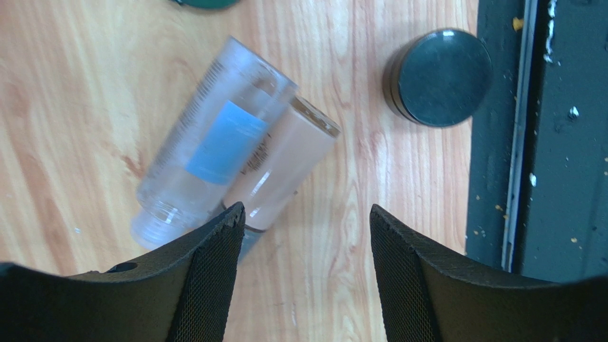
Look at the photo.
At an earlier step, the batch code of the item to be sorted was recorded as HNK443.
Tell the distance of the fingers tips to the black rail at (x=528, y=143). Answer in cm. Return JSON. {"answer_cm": 14.6}
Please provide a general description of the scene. Two containers, one clear and one beige, lie side by side on a light wood-grain surface. A round black object stands near them, and a dark strip with screws runs along the right side. The dark fingers of a gripper reach in from the bottom of the view.
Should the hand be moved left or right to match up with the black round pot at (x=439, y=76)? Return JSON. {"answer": "right"}
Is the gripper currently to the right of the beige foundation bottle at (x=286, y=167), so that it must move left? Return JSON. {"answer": true}
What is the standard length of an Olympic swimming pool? 50 metres
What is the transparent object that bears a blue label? It is a clear bottle lying on its side.
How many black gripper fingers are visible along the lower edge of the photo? Two gripper fingers
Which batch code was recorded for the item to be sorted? The recorded batch code was HNK443.
